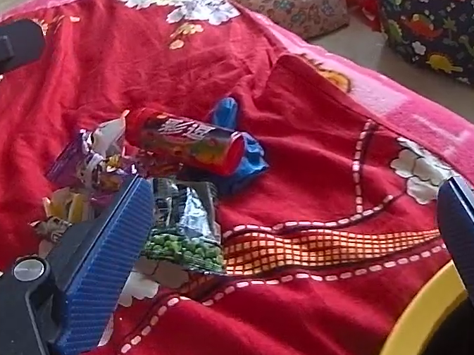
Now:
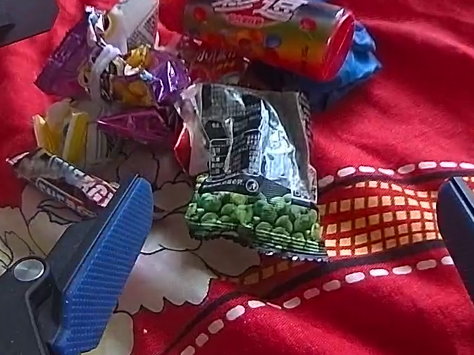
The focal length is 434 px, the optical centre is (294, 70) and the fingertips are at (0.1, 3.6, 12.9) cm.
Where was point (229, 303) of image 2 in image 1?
[169, 297]
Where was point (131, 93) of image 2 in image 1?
[111, 182]
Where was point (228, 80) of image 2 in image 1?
[169, 176]
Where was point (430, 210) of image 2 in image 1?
[290, 249]
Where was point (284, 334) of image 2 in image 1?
[201, 313]
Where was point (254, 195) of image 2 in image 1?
[182, 236]
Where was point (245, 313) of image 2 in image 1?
[178, 301]
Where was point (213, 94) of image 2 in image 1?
[159, 183]
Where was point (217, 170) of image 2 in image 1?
[161, 225]
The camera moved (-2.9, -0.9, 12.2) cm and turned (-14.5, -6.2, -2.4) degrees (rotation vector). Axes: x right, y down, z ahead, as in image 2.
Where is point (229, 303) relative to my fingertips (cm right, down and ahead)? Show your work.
Same point in image 1: (169, 297)
Lens distortion: too large to triangulate
Depth by eye ≈ 12.7 cm
Right of the camera ≈ -2.2 cm
Down from the camera ≈ 7.7 cm
From the fingertips = (right, down, depth) − fingertips = (-2.2, 7.7, 12.7) − (0.1, 3.6, 12.9) = (-2.3, 4.1, -0.2) cm
Is that point where the fingertips would close? no
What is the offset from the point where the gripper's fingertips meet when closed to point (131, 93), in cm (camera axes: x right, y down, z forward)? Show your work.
Same point in image 1: (111, 182)
Lens distortion: too large to triangulate
Depth by eye ≈ 16.4 cm
Right of the camera ≈ -6.5 cm
Down from the camera ≈ 0.9 cm
From the fingertips = (right, down, depth) − fingertips = (-6.5, 0.9, 16.4) − (0.1, 3.6, 12.9) = (-6.6, -2.7, 3.5) cm
Is that point where the fingertips would close? no
